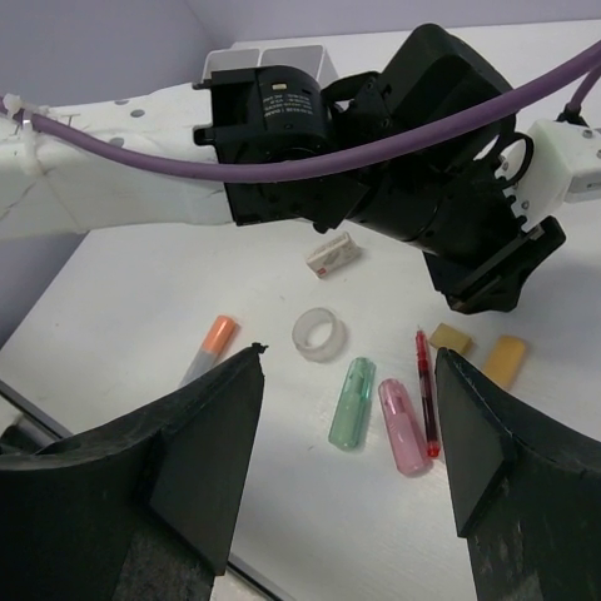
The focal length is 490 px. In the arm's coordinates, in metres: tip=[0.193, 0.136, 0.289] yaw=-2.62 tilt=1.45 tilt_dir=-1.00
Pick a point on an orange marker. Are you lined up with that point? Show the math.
Orange marker: at (223, 328)
Spot straight below the gripper: (505, 508)
Gap right in the image ~ -0.276 m
Gap up in the image ~ 0.198 m
Image right, in the arm's axes = (cos(yaw), sin(yaw)) = (cos(-2.62), sin(-2.62)) = (-0.867, -0.498)
Image up, in the arm's axes = (-sin(yaw), cos(yaw)) = (0.498, -0.867)
Move = gap right * image right + gap up * image up = -0.276 * (-0.867, -0.498) + 0.198 * (0.498, -0.867) = (0.338, -0.034) m
New position = tip + move = (0.193, 0.136) + (0.338, -0.034) = (0.531, 0.102) m
Distance to move = sqrt(0.338**2 + (-0.034)**2) = 0.340 m
Lined up (within 0.02 m)? 0.340 >= 0.02, so no
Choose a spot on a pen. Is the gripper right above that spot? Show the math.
Pen: at (428, 432)
Spot straight below the gripper: (505, 508)
Gap right in the image ~ -0.054 m
Gap up in the image ~ 0.062 m
Image right, in the arm's axes = (cos(yaw), sin(yaw)) = (cos(-2.62), sin(-2.62)) = (-0.867, -0.498)
Image up, in the arm's axes = (-sin(yaw), cos(yaw)) = (0.498, -0.867)
Move = gap right * image right + gap up * image up = -0.054 * (-0.867, -0.498) + 0.062 * (0.498, -0.867) = (0.078, -0.027) m
New position = tip + move = (0.193, 0.136) + (0.078, -0.027) = (0.271, 0.109) m
Distance to move = sqrt(0.078**2 + (-0.027)**2) = 0.083 m
Lined up (within 0.02 m)? 0.083 >= 0.02, so no
